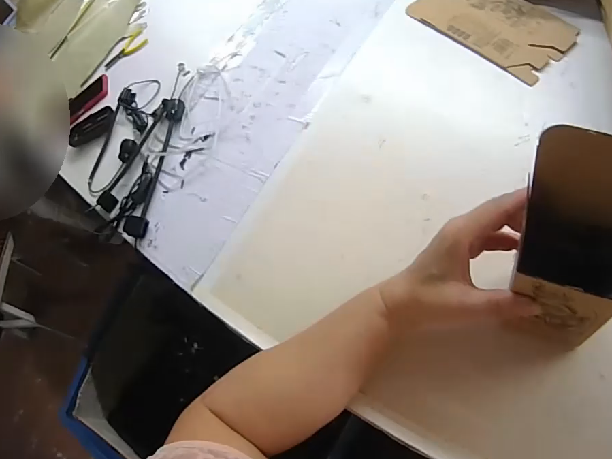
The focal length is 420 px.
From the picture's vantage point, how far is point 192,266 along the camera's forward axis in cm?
47.8

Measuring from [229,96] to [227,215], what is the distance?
0.200m

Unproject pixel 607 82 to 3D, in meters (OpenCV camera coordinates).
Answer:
(0.346, -0.155, 0.366)

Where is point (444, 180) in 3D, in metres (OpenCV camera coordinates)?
(0.138, -0.047, 0.403)

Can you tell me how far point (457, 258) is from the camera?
0.264m

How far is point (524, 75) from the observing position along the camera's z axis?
1.352 feet

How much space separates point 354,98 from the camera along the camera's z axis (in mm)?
492

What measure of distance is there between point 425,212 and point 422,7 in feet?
1.077

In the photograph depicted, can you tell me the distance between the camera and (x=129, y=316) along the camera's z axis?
101.6 cm

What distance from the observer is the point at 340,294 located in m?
0.389

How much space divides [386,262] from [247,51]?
43.8cm

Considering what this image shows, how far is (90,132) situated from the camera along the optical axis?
699mm

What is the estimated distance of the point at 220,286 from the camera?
44.9 centimetres

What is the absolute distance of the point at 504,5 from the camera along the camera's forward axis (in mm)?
464

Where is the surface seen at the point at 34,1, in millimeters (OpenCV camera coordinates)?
(-1258, -1013, 1423)
